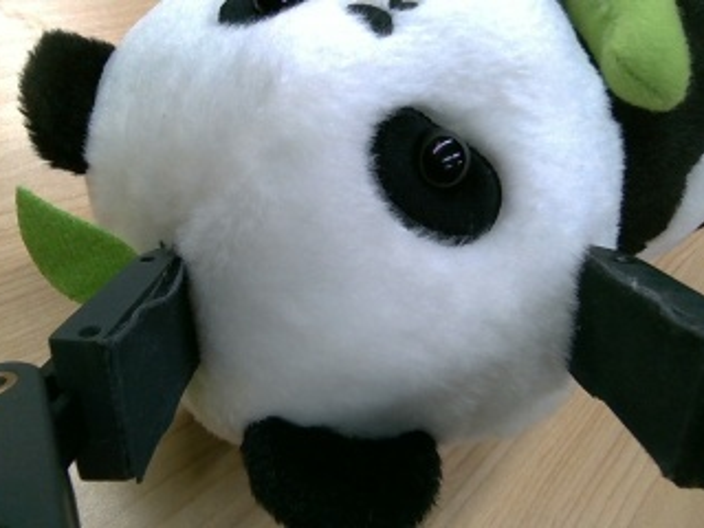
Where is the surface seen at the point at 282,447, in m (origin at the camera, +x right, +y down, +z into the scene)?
(-0.012, 0.032, 0.081)

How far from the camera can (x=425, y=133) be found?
7.6 cm

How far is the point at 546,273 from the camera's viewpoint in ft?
0.269

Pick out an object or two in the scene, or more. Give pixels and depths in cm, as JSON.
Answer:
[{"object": "green felt leaf", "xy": [67, 249], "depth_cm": 10.8}]

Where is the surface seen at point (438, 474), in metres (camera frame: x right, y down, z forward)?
(0.015, 0.037, 0.084)

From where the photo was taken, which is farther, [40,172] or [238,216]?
[40,172]

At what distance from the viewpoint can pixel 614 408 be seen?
0.255 ft

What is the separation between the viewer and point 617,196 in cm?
8.7

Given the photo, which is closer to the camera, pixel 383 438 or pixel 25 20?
pixel 383 438

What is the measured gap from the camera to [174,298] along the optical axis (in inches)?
3.16

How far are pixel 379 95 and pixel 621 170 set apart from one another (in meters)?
0.046

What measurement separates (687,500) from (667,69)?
0.148 m

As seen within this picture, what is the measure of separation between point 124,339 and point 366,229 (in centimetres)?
4.2

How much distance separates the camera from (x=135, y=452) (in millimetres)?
67

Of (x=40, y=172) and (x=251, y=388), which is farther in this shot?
(x=40, y=172)

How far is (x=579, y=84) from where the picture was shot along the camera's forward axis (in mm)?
89

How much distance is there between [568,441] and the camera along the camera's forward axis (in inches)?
6.44
